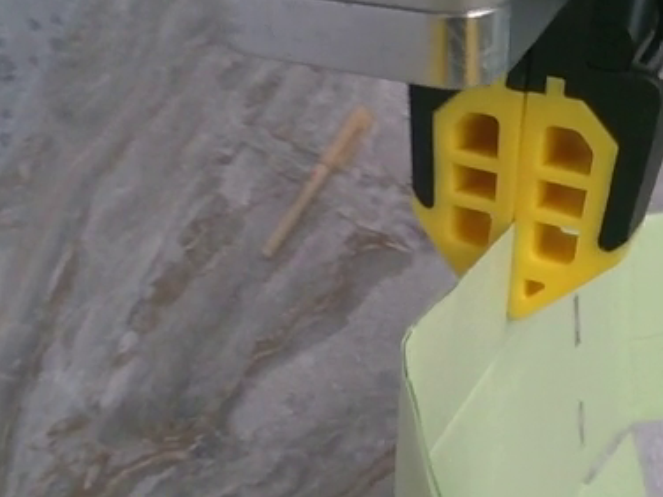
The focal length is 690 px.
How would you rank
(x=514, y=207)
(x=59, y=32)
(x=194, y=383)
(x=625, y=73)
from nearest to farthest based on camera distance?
(x=625, y=73), (x=514, y=207), (x=194, y=383), (x=59, y=32)

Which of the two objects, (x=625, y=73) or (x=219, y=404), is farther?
(x=219, y=404)

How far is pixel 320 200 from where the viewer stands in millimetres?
515

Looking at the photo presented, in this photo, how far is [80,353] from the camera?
506mm

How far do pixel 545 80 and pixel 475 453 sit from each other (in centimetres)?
8.3

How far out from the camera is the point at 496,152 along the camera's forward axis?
15.1cm

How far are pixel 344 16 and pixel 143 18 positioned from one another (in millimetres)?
637

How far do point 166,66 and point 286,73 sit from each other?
118 mm

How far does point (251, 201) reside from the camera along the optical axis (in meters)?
0.531

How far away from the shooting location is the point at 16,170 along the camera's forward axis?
24.30 inches

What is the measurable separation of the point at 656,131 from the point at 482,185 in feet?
0.139

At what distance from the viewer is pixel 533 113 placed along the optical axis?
138mm

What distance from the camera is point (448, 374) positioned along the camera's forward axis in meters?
0.135

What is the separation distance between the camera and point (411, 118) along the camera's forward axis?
155mm

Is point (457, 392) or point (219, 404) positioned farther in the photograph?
point (219, 404)

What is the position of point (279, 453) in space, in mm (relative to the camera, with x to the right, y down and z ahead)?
(-32, 128, 428)

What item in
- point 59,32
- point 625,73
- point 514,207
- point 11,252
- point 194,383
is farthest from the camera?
point 59,32

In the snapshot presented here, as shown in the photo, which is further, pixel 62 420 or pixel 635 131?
pixel 62 420

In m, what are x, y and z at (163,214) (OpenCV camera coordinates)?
(-0.129, -0.026, 0.548)

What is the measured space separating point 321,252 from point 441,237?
324 mm

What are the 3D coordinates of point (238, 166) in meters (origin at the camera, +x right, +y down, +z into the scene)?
(-0.071, -0.063, 0.551)

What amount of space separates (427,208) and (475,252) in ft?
0.052

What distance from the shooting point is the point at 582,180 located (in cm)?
14.0
